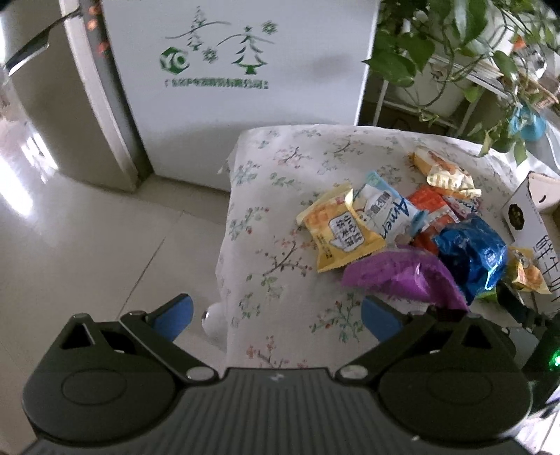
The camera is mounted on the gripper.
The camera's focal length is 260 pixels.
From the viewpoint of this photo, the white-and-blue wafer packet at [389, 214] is 0.244 m away.
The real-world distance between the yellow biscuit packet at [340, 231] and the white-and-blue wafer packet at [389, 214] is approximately 0.057 m.
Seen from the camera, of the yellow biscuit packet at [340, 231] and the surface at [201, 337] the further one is the surface at [201, 337].
